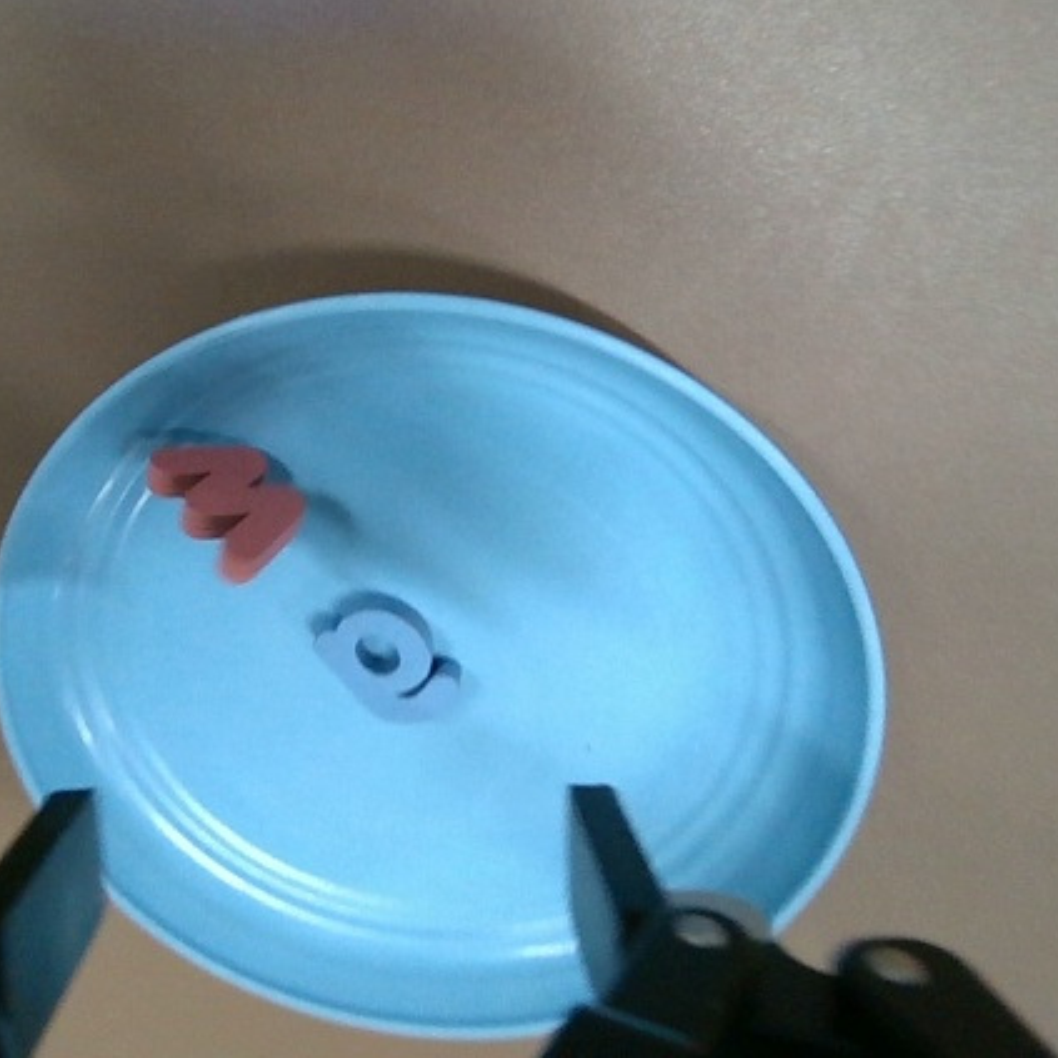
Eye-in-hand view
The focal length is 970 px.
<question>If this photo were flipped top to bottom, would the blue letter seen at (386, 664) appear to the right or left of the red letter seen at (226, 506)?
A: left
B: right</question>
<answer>B</answer>
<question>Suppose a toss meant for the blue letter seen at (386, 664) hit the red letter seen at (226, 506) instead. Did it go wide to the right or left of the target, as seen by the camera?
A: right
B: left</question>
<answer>B</answer>
